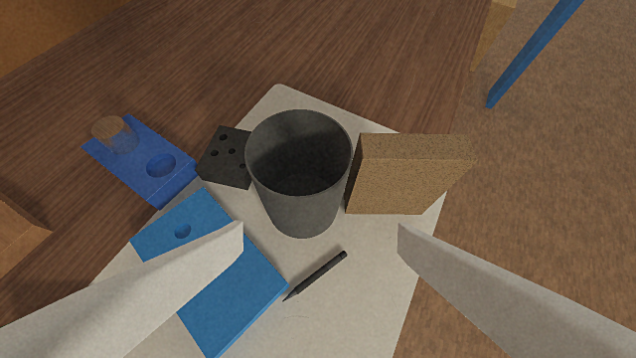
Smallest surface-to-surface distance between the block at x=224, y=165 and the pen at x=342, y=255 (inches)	6
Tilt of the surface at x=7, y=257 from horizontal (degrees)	90
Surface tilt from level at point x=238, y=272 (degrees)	0
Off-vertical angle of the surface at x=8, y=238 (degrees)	89
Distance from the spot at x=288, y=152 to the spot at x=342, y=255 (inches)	5
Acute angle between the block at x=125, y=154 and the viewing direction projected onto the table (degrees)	58
